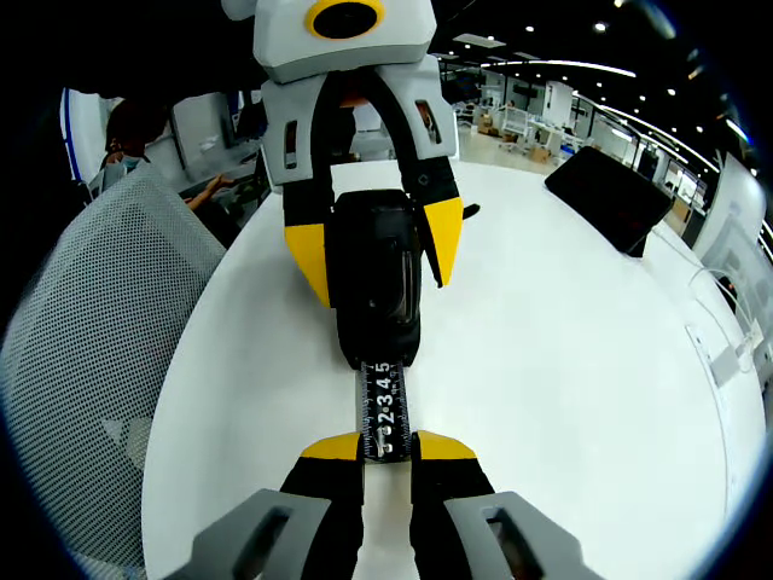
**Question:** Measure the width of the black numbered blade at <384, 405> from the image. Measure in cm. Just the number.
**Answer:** 2.3

